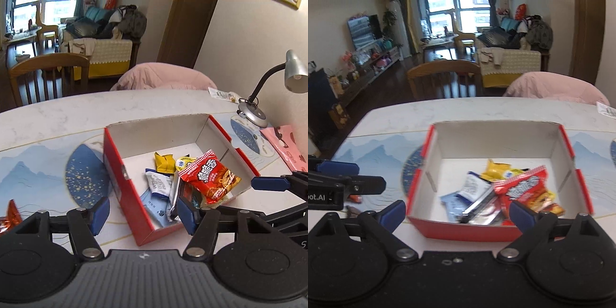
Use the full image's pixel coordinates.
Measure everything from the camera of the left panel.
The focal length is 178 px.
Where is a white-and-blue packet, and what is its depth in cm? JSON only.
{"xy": [159, 183], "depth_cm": 35.1}
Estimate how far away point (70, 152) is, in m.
0.397
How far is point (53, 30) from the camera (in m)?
2.869
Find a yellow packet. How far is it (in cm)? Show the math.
Pixel: (165, 162)
Edges: (155, 162), (175, 165)
Span in pixels = √((175 − 155)² + (165 − 162)²) = 20 px
Real span ≈ 4.7 cm
Distance = focal length × real span / span in pixels = 178 × 4.7 / 20 = 41.8 cm
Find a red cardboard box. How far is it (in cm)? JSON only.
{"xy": [122, 171], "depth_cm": 27.4}
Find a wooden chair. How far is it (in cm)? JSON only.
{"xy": [49, 72], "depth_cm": 194.8}
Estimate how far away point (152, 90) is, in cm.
65.7
